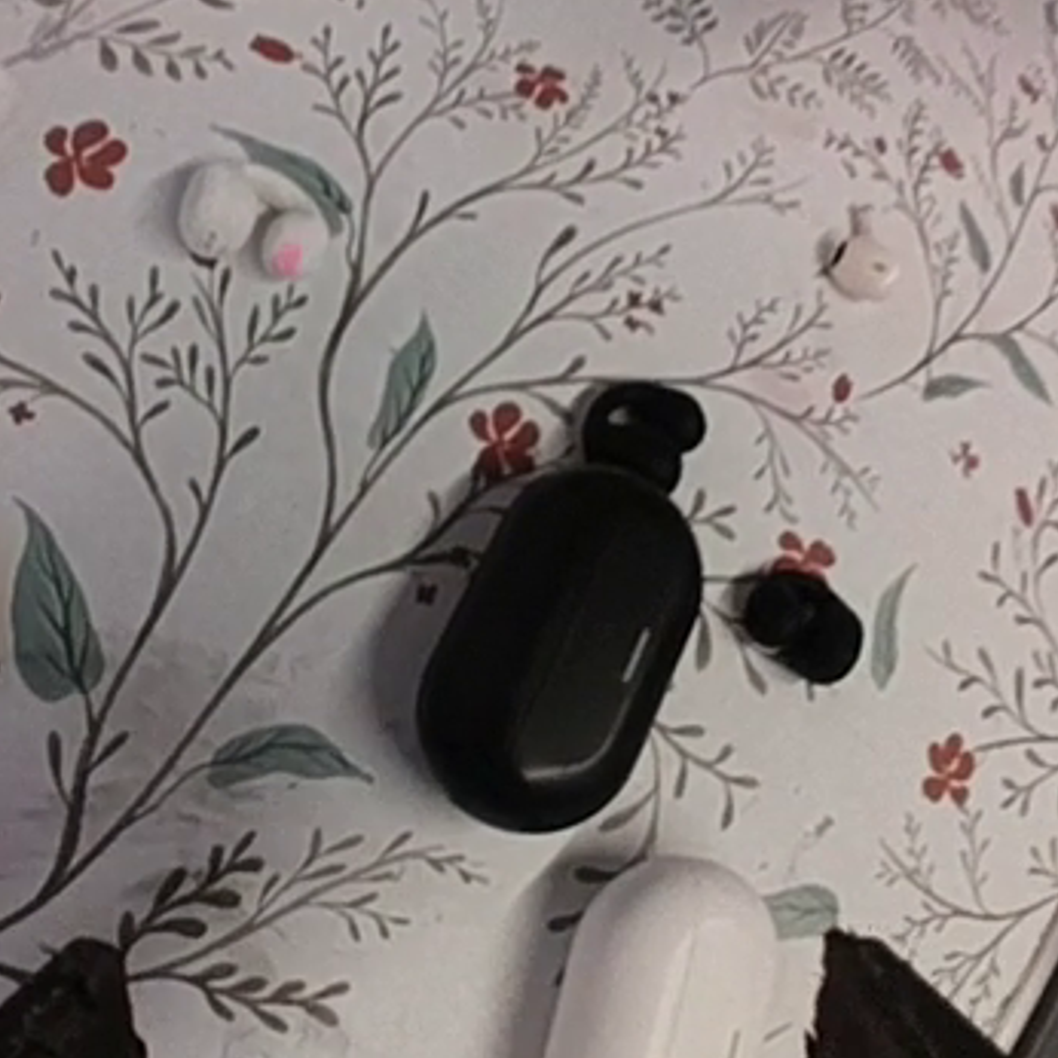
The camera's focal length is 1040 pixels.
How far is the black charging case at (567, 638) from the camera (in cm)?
17.6
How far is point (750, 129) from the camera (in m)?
0.25
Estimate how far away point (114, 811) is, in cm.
15.1
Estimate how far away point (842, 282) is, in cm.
24.3
